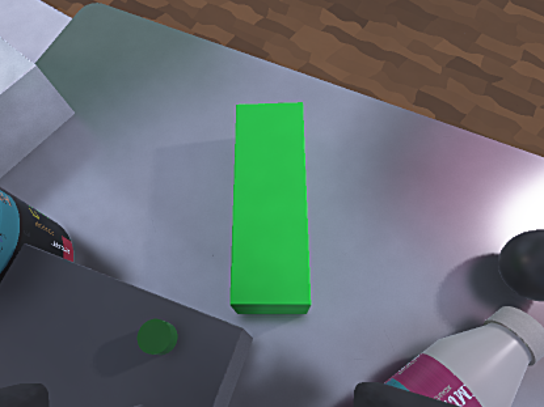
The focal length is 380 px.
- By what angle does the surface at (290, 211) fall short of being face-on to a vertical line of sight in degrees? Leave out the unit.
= 0
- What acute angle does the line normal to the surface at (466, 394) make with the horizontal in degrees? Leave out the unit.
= 88
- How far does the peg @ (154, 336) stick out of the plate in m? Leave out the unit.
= 0.01
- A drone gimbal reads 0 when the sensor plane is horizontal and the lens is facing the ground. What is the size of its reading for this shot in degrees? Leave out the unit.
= 24
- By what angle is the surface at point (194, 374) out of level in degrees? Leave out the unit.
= 0
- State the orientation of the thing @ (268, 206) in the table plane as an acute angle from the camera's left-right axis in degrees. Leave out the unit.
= 90
